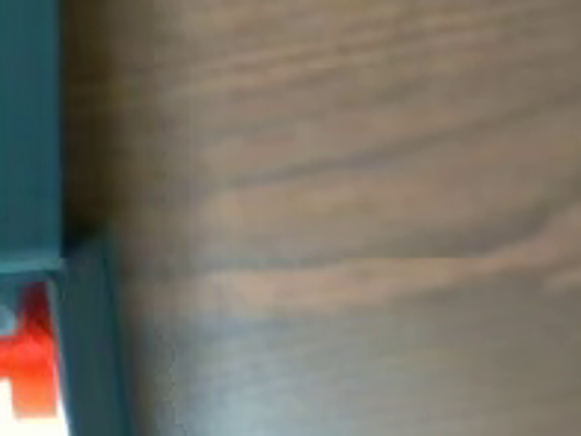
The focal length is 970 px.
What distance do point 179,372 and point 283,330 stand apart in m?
0.037

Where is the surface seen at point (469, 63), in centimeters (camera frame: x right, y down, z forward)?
(5.4, -4.8, 31.1)

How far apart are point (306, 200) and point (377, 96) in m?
0.040

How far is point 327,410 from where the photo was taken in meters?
0.324

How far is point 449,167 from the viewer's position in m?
0.315

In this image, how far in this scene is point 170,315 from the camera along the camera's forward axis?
0.317m

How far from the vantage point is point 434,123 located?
0.313 metres

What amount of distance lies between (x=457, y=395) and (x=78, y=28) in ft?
0.563

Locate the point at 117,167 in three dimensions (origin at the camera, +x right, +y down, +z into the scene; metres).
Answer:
(-0.057, -0.016, 0.310)

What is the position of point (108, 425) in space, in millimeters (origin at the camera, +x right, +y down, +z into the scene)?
(-56, 64, 290)

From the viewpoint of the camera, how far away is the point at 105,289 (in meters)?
0.302

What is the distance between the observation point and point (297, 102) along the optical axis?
1.017ft

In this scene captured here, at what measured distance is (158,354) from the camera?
0.319 m

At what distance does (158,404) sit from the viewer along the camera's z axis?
0.321 metres

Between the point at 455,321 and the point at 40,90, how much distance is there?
0.155m

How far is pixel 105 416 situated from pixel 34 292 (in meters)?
0.050

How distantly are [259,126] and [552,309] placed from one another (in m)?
0.111

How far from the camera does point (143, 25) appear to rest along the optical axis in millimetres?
304
